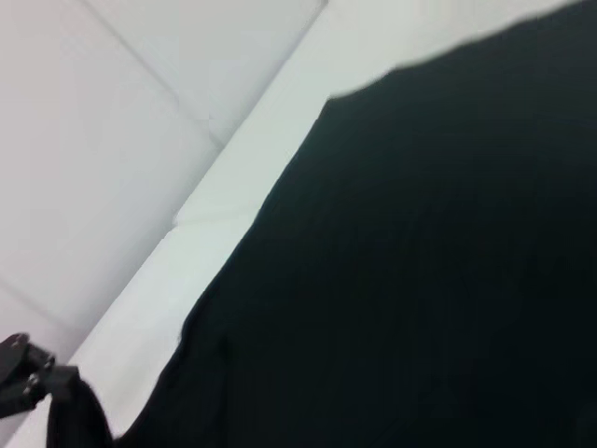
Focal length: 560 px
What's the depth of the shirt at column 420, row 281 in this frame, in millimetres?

430

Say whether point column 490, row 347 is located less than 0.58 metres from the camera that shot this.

Yes.

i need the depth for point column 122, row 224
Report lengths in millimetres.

931

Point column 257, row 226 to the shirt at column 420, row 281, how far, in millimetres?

299

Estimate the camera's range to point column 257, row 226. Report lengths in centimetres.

68.8

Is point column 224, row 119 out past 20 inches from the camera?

Yes.

